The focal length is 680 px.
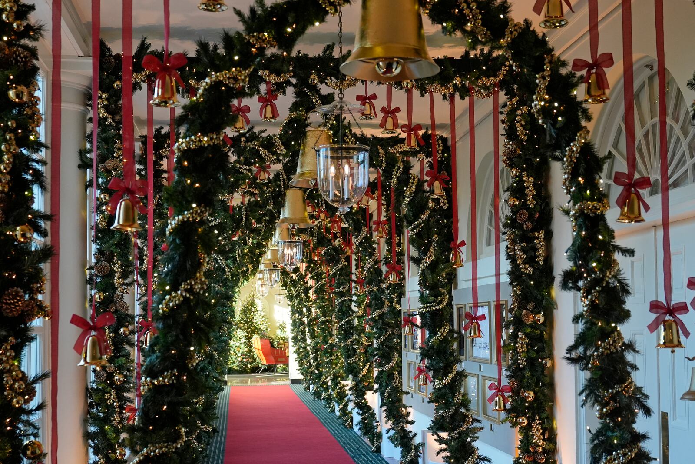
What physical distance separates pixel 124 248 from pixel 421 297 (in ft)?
9.58

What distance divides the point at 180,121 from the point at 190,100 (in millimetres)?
114

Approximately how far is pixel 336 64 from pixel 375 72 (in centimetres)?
269

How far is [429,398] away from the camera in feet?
21.4

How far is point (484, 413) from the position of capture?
7.52 metres

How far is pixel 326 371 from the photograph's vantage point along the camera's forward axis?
14.1m

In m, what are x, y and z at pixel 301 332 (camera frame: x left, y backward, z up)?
(1.17, -17.39, -2.58)

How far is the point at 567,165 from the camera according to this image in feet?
10.6

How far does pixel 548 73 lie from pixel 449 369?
3.90m

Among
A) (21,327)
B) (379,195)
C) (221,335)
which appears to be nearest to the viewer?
(21,327)

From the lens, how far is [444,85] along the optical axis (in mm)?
5305

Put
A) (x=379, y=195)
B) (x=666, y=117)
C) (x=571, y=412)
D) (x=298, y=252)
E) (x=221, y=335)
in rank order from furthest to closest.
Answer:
(x=221, y=335) → (x=298, y=252) → (x=379, y=195) → (x=571, y=412) → (x=666, y=117)

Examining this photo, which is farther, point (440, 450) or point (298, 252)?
point (298, 252)

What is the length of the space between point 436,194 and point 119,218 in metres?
4.11

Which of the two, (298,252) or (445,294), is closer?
(445,294)

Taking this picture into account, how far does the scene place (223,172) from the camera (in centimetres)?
318

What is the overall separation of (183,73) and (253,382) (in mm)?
18150

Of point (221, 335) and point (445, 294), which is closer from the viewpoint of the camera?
point (445, 294)

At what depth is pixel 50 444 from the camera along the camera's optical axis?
5414 millimetres

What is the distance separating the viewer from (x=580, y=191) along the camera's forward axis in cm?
318

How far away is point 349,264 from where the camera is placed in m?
11.5

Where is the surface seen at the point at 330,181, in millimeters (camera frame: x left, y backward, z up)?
(88, -3588, 264)

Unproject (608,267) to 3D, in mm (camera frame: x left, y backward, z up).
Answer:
(-1189, -3096, -160)
